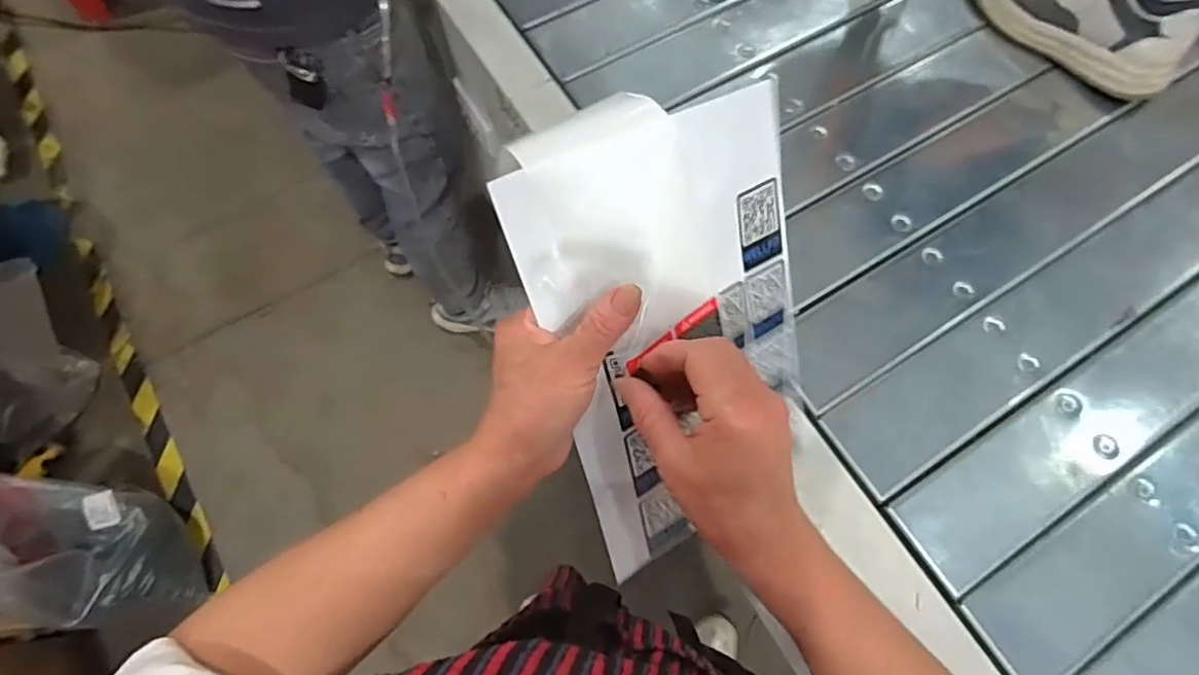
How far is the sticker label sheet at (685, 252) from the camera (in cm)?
36.2
